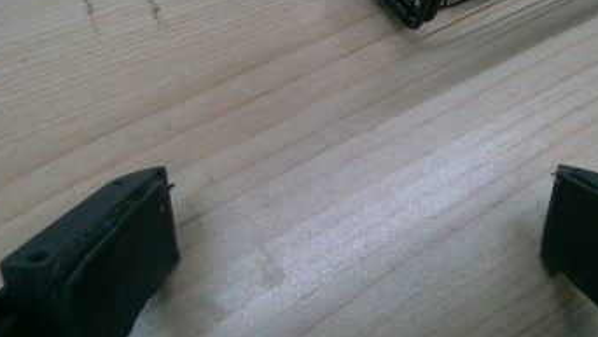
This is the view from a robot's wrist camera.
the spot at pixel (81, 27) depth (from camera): 0.134 metres
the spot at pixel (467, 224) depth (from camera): 0.097 metres
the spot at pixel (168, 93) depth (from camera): 0.120 metres
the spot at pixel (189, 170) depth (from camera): 0.109 metres
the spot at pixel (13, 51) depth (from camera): 0.131 metres
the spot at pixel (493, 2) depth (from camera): 0.131 metres
